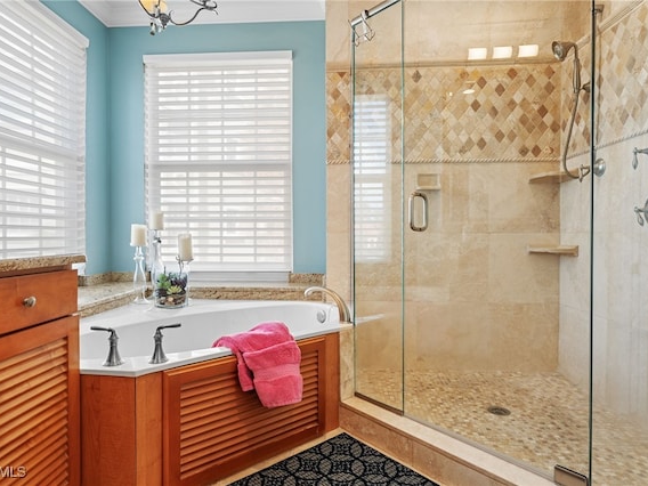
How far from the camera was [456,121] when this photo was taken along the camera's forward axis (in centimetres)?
255

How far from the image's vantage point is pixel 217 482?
1681 millimetres

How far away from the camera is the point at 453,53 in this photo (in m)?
2.52

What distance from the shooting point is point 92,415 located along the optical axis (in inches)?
56.8

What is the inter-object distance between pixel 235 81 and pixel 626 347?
2.80 m

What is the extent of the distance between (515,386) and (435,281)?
714 mm

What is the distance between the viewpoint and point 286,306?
8.72 ft

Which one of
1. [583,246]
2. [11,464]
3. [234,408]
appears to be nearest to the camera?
[11,464]

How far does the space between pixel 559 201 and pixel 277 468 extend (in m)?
2.05

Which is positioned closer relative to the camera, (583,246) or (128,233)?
(583,246)

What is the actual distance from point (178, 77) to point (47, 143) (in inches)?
41.0

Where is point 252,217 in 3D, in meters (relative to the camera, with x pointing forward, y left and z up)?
(3.08, 0.53, 0.19)

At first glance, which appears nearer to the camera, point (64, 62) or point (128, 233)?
point (64, 62)

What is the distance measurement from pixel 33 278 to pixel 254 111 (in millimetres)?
2171

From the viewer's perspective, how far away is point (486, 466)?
5.14ft

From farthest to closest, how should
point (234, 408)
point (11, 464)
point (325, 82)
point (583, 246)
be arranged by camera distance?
point (325, 82), point (583, 246), point (234, 408), point (11, 464)

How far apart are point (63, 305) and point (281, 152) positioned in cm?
202

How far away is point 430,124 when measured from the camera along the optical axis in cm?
254

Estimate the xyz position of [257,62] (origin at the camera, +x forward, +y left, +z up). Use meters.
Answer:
(3.03, 0.49, 1.31)

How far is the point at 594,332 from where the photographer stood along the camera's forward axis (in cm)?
177

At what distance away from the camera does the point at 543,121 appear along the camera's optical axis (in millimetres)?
2460

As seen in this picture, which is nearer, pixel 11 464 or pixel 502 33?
pixel 11 464

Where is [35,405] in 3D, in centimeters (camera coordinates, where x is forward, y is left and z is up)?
(120, 85, -48)
